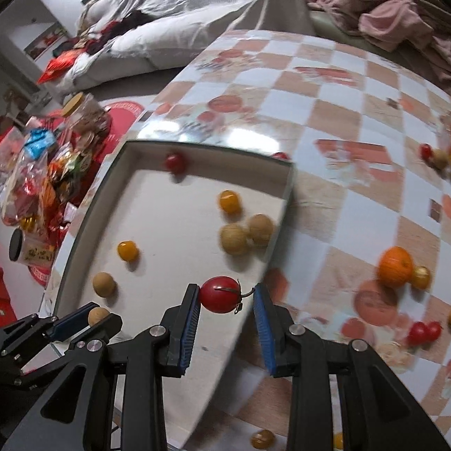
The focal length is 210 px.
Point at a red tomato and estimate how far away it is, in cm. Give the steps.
Pixel: (176, 163)
Endpoints: (165, 167), (186, 160)
Apparent size = √((186 - 165)² + (167 - 160)²) = 22 px
Physical size ≈ 2.4 cm
Depth = focal length · physical size / apparent size = 210 · 2.4 / 22 = 22.9 cm
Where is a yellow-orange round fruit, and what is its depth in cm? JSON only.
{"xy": [396, 266], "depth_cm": 13.2}
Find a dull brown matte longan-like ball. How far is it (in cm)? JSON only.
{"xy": [102, 282], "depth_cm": 19.3}
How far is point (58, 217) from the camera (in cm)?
46.8
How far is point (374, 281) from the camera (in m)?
0.158
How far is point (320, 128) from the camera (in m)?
0.211
